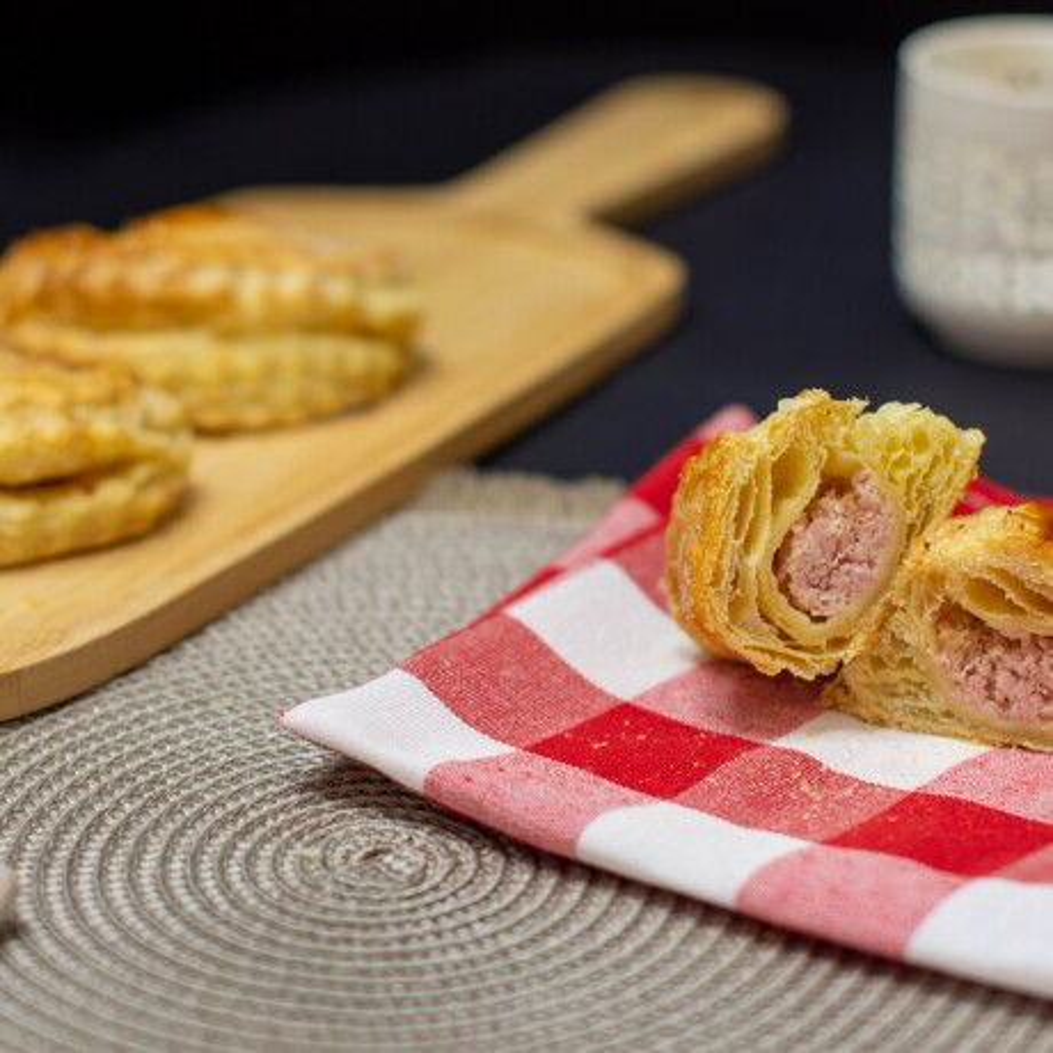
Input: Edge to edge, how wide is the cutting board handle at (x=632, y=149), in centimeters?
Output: 4.1 cm
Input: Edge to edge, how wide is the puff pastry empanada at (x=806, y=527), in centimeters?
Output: 4.6 cm
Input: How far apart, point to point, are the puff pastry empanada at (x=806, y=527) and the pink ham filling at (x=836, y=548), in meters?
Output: 0.007 m
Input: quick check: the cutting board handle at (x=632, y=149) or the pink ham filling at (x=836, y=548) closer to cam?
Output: The pink ham filling
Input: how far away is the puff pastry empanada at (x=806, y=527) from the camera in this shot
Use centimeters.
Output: 62.5 cm
